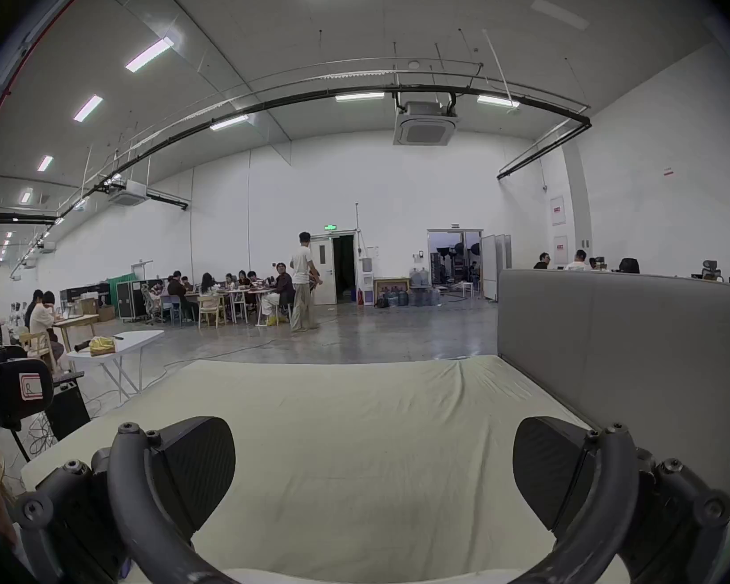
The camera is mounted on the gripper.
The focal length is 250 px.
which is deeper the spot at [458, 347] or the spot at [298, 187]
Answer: The spot at [298, 187].
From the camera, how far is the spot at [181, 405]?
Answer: 0.87 m.
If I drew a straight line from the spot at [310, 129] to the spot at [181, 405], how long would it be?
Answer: 7.64 m.
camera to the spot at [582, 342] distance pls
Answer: 0.63 m.
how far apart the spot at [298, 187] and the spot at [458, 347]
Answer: 6.35 m.
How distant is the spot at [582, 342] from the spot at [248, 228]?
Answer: 8.14 m.
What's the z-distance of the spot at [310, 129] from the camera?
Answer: 6.33 m.
